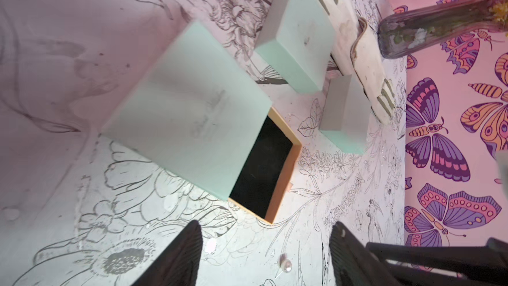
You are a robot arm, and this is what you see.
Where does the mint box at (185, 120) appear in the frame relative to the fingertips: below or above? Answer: Above.
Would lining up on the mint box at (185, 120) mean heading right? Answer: Nope.
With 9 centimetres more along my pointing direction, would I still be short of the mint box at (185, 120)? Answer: Nope.
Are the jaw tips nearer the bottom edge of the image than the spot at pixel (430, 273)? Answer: Nope.
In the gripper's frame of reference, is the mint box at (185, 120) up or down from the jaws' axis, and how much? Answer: 3.0 centimetres up.
